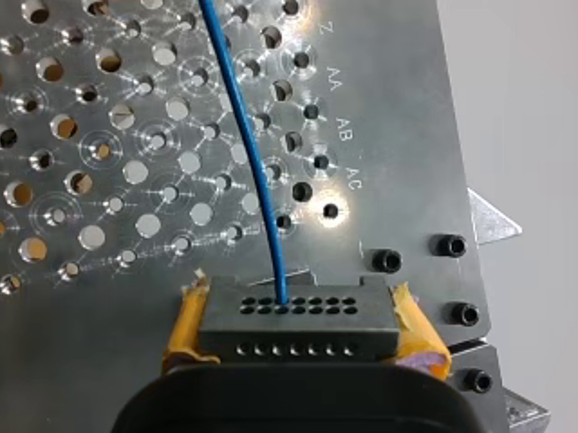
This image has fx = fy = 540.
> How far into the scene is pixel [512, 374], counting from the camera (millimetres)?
roughly 271 millimetres
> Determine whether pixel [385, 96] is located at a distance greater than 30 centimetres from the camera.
no
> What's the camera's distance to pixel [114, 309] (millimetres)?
roughly 199 millimetres
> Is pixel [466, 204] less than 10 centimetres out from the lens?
no
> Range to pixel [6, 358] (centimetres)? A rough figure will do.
roughly 19 centimetres
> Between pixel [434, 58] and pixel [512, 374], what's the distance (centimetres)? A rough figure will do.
roughly 16 centimetres
